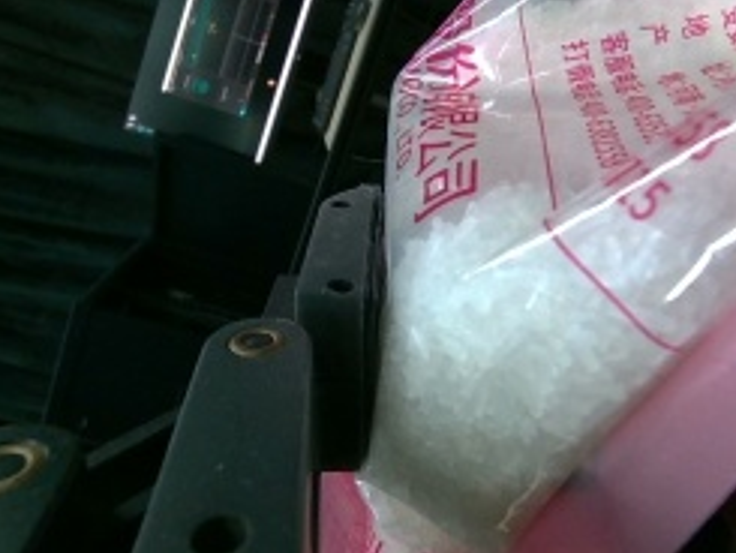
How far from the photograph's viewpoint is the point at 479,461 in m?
0.07

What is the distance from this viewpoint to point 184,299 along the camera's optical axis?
1.81 m

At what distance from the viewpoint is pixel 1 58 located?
2004 mm

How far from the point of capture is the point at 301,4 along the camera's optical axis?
155.9 centimetres

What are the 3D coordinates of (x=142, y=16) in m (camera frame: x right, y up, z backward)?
(-0.666, 0.774, -1.950)

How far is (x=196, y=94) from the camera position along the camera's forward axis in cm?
159.8

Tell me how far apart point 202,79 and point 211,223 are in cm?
39.4

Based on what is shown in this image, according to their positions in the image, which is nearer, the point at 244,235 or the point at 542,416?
the point at 542,416

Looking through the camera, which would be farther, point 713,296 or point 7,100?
point 7,100

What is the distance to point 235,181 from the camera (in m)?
1.74

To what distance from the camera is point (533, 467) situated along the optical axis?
71mm

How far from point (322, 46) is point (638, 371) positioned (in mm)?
1657

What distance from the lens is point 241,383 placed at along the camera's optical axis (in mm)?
76

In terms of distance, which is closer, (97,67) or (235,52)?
(235,52)

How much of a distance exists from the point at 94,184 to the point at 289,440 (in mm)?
2219

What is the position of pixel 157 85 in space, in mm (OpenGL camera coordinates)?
(-506, 463, -1597)

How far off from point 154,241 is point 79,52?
657mm

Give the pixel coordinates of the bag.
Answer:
[680,259]
